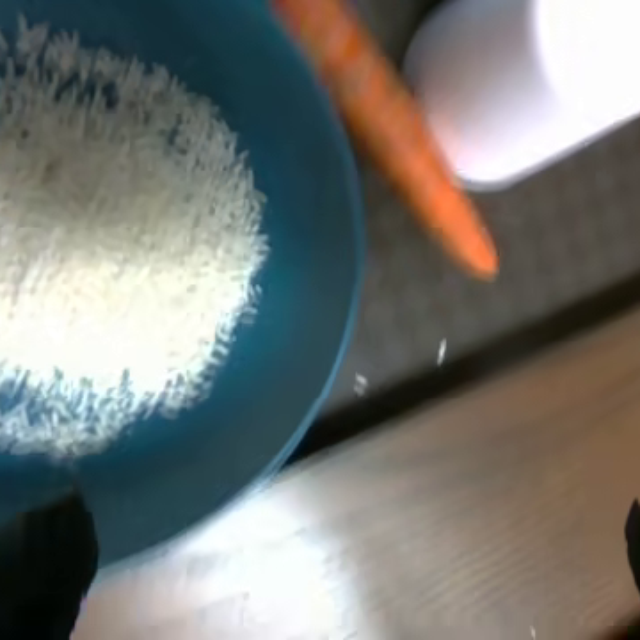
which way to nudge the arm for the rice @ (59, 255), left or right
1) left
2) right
1
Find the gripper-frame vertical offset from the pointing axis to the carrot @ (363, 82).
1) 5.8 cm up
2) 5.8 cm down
1
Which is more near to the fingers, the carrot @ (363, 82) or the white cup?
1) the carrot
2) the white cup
2
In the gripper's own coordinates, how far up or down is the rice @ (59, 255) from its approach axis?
0.5 cm up
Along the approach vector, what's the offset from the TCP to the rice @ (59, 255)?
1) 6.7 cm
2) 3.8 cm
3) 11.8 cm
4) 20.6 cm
3
